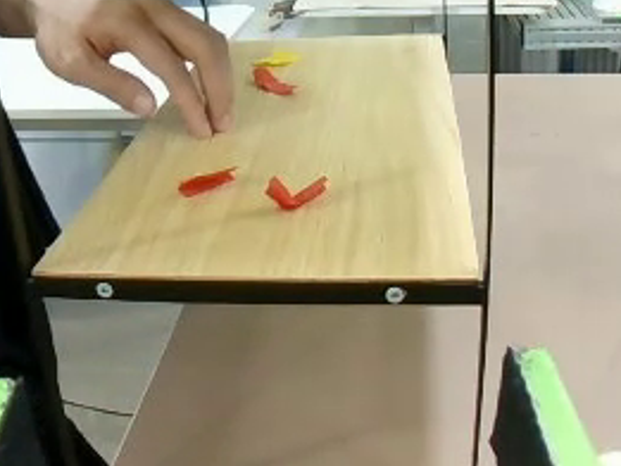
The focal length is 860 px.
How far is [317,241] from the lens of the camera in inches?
15.39

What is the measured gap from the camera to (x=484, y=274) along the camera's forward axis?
36.6cm

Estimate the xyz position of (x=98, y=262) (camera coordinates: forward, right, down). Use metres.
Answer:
(0.381, -0.096, 0.014)

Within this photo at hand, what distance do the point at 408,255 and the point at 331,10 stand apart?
1.588 meters

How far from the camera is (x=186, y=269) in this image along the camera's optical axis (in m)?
0.374

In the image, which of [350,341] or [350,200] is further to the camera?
[350,341]

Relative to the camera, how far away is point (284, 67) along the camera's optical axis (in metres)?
0.632

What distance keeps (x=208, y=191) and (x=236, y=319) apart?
0.205 meters

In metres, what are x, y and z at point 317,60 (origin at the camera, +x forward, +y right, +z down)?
(0.644, 0.007, -0.131)

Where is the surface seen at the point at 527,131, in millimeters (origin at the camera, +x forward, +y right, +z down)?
(931, 242, -109)

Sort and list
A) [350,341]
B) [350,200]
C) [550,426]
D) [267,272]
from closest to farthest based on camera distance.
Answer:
[550,426] < [267,272] < [350,200] < [350,341]

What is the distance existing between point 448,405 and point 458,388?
1.9cm

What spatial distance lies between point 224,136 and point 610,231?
378 mm

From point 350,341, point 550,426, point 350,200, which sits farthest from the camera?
point 350,341

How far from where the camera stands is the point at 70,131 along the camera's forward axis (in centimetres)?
120.3

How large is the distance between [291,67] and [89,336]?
5.803ft

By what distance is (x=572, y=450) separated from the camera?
11.7 cm

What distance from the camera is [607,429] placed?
497 millimetres

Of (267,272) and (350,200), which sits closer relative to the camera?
(267,272)

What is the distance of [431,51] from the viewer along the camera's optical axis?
2.121ft

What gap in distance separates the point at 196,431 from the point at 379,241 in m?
0.203

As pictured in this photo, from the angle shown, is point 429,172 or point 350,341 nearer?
point 429,172

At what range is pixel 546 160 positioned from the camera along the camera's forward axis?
2.818ft
